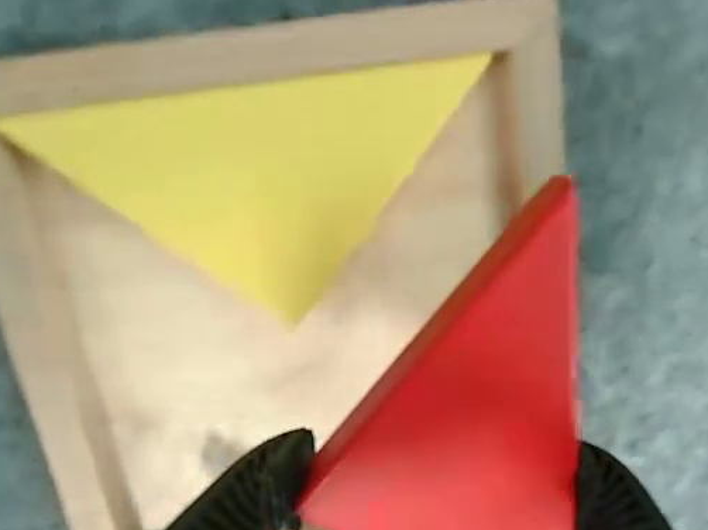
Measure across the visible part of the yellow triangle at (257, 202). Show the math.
Physical size ≈ 4.5 cm
Opposite edges: (242, 87), (272, 314)
Apparent size = √((272 − 242)² + (314 − 87)²) = 229 px
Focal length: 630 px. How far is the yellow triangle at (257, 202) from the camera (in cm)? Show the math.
Distance from the camera = focal length × physical size / apparent size = 630 × 4.5 / 229 = 12.4 cm
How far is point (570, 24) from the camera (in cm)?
13.5
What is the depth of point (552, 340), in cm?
9.7
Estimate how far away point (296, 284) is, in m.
0.13
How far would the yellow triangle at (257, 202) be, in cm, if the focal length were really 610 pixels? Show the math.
Distance from the camera = focal length × physical size / apparent size = 610 × 4.5 / 229 = 12.0 cm
